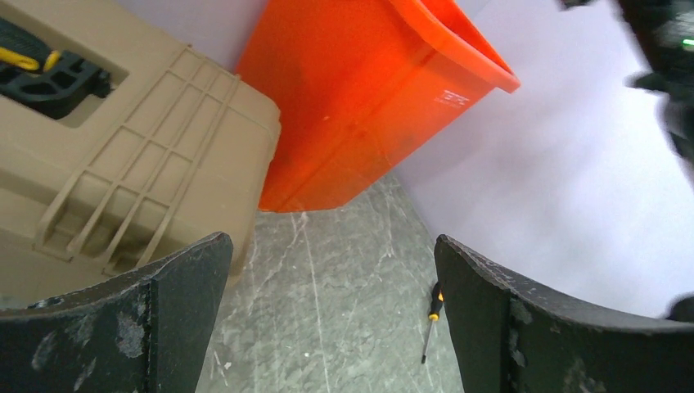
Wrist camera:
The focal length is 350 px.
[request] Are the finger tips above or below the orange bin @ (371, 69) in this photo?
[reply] below
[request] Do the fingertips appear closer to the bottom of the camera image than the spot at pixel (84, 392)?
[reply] no
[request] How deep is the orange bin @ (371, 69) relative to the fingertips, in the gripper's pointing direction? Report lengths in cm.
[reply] 27.5cm
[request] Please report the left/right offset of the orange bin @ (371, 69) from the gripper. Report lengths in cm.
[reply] right by 3.2cm
